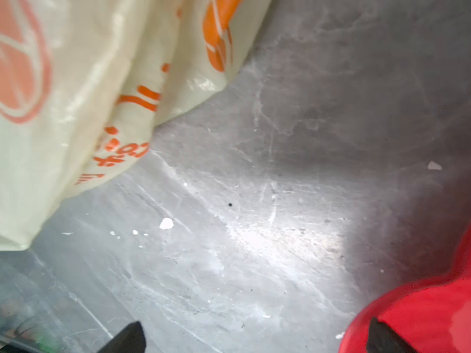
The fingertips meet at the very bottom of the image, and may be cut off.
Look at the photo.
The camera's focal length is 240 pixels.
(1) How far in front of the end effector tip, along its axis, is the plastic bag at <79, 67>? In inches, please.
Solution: 0.9 in
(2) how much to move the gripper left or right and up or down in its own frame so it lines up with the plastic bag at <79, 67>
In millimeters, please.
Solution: Left 54 mm and up 89 mm
